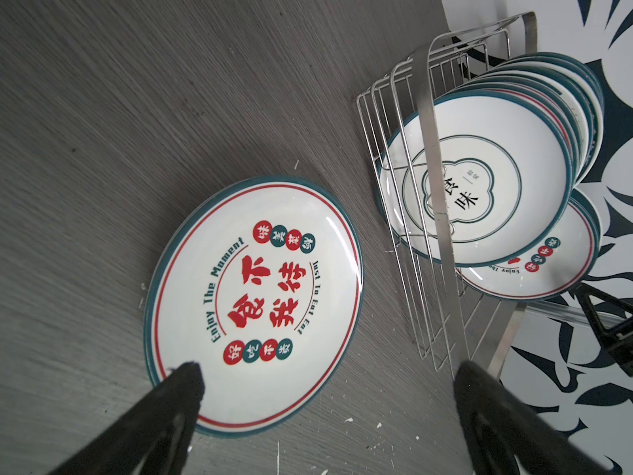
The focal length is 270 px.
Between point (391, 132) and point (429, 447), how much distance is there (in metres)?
0.545

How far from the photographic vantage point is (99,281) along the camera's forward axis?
0.591ft

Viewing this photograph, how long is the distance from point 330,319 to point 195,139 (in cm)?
19.8

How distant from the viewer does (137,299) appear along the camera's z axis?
0.194m

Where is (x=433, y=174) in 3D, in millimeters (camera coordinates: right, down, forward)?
(103, -52, 227)

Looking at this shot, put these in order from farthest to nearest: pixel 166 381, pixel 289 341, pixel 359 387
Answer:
1. pixel 359 387
2. pixel 289 341
3. pixel 166 381

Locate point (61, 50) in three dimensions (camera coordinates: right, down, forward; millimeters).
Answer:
(-148, -102, 156)

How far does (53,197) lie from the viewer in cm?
16.2

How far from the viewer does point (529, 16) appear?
33.6 centimetres

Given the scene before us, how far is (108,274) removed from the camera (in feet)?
0.599

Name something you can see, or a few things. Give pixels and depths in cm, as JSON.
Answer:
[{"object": "black character", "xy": [467, 200], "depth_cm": 28.5}]

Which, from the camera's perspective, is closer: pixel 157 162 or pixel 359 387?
pixel 157 162

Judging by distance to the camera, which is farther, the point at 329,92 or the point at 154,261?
the point at 329,92

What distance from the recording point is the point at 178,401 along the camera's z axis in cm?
8.6

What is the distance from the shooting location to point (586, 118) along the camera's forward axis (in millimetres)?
271

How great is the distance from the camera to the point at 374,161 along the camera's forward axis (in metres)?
0.314

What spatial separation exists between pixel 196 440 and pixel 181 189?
19.5 cm

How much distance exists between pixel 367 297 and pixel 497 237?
0.165 meters
